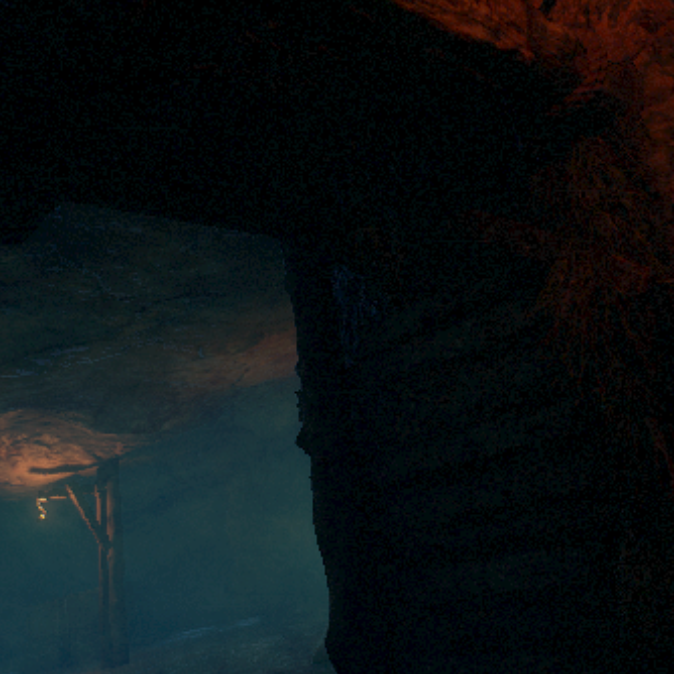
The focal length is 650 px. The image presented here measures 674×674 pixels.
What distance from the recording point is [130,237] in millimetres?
6804

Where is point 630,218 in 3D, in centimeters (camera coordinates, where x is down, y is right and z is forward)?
(-62, 154, 313)

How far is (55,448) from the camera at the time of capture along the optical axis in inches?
665

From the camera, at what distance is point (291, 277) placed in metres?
5.39

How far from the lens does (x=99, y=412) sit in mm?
13444

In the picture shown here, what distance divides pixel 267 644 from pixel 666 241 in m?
12.7

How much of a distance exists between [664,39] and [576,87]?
765 mm

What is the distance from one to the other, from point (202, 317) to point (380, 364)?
15.3 feet

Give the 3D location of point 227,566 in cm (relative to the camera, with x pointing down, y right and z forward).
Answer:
(727, -329, 2327)

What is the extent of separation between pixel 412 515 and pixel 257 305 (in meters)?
4.87

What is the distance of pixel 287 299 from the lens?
9.14 metres

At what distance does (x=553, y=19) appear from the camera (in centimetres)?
309

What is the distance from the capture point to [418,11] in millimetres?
2285

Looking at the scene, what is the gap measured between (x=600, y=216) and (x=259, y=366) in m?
10.1

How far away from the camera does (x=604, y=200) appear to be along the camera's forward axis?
10.3ft

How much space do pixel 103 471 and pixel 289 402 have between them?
4.97m

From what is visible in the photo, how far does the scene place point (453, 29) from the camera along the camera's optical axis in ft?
7.75

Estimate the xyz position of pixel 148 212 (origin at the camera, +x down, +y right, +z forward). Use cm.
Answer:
(-84, -119, 445)
